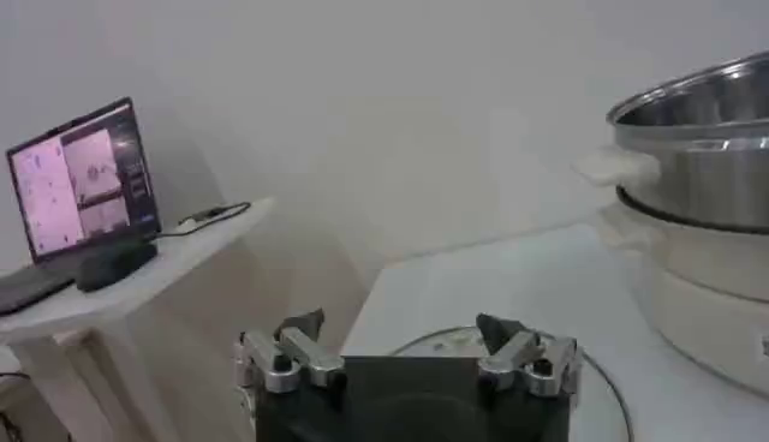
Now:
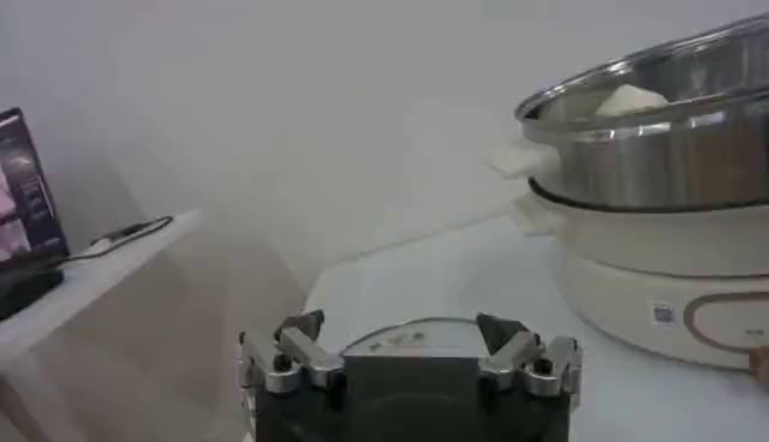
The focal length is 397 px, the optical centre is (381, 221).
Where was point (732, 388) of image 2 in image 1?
out of view
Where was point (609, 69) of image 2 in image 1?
[722, 71]
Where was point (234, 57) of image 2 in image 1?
[317, 54]
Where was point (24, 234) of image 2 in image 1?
[126, 210]
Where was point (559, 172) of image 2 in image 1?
[657, 183]
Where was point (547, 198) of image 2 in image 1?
[638, 210]
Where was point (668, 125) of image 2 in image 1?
out of view
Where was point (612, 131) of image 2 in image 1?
[725, 141]
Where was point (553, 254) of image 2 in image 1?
[634, 270]
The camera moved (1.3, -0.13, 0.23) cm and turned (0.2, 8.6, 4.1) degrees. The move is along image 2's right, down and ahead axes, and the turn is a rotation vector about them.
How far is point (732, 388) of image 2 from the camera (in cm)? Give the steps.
In image 1: out of view, so can't triangulate
Depth by eye ≈ 29.8 cm
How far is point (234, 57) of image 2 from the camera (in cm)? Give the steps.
In image 1: (317, 54)
Lens distortion: small
Without the rotation = (317, 54) rotated by (-0.2, -8.6, -4.1) degrees = (242, 57)
Disparity in x = 242 − 234 = 8 px, too small to triangulate
Depth by eye ≈ 67.5 cm
